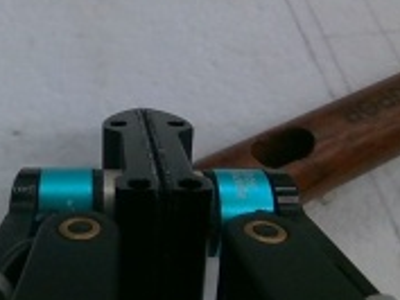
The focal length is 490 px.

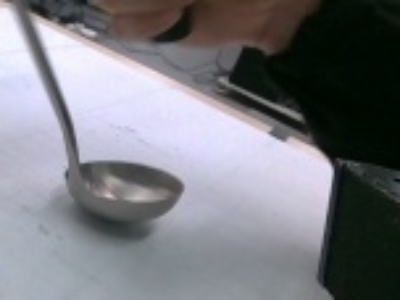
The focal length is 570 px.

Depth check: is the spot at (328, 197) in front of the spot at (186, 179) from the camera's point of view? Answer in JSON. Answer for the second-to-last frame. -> {"estimate": false}
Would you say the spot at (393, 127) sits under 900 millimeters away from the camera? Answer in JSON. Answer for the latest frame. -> {"estimate": true}
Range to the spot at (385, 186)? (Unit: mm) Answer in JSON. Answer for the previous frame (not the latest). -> {"estimate_mm": 133}
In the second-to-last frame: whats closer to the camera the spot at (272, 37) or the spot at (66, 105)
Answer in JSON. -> {"estimate": "spot at (66, 105)"}
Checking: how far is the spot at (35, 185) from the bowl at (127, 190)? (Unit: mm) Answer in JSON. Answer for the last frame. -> {"estimate_mm": 58}
